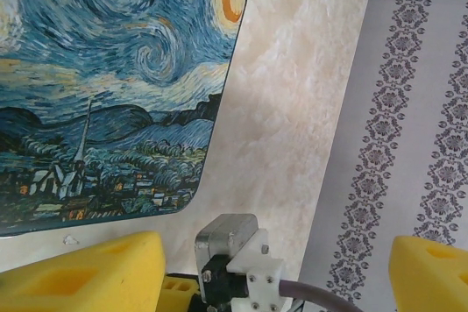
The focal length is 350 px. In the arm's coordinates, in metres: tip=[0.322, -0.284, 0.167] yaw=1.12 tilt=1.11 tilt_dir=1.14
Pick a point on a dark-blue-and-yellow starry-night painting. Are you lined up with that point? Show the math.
Dark-blue-and-yellow starry-night painting: at (124, 3)
Going straight down, the gripper lands at: (90, 179)
Error right in the image ~ 0.028 m
Error up in the image ~ 0.058 m
Image right, in the arm's axes = (cos(yaw), sin(yaw)) = (cos(1.12), sin(1.12)) = (0.436, 0.900)
Image up, in the arm's axes = (-sin(yaw), cos(yaw)) = (-0.900, 0.436)
Move = error right * image right + error up * image up = 0.028 * (0.436, 0.900) + 0.058 * (-0.900, 0.436) = (-0.040, 0.050) m
Target = tip + move = (0.322, -0.284) + (-0.040, 0.050) = (0.282, -0.234) m
Length of the move = sqrt((-0.040)**2 + 0.050**2) = 0.064 m
Lined up (within 0.02 m)? 0.064 >= 0.02, so no
